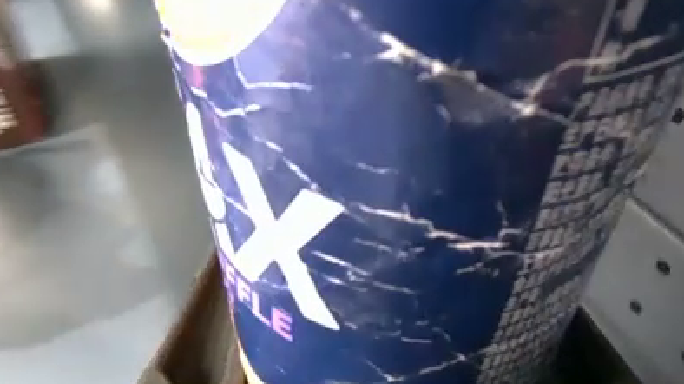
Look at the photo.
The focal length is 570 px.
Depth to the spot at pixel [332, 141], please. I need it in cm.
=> Maybe 4.8cm.
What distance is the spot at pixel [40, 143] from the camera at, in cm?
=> That's 32.7cm.
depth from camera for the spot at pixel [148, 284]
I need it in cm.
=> About 26.2cm from the camera.
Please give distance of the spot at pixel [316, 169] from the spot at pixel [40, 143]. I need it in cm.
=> Looks like 32.5cm.
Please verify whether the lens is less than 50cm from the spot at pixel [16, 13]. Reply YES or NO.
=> YES
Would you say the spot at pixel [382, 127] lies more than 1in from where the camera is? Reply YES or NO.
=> YES
